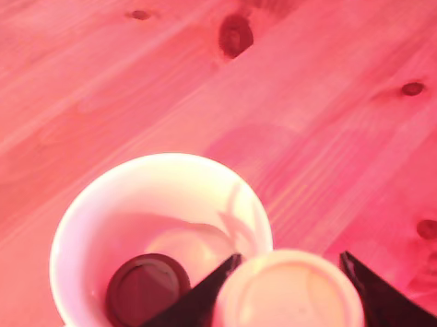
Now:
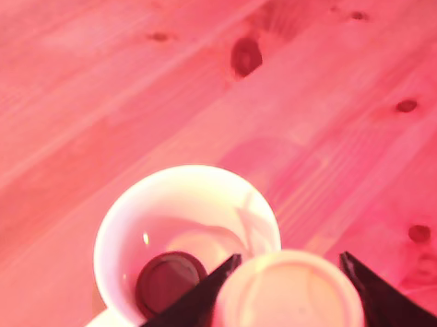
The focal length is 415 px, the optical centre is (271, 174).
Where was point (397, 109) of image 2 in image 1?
[402, 92]
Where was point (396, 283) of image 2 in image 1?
[404, 284]
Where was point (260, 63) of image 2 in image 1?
[251, 42]
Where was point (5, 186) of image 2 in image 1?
out of view
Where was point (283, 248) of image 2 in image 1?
[276, 247]
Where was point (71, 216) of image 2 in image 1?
[39, 213]
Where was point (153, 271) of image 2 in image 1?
[125, 277]
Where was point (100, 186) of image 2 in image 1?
[71, 179]
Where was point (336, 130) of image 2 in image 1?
[336, 115]
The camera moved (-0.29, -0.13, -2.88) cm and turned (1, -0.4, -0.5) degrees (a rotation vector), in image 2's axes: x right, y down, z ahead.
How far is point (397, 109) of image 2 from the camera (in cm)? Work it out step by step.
Same point in image 1: (402, 92)
Lens distortion: small
Without the rotation = (402, 92) rotated by (-1, 0.4, 0.5) degrees = (405, 100)
Disparity in y = 100 - 109 = -9 px, too small to triangulate
Depth ≈ 32.5 cm
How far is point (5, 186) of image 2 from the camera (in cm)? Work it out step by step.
Same point in image 1: out of view, so can't triangulate
Depth ≈ 27.6 cm
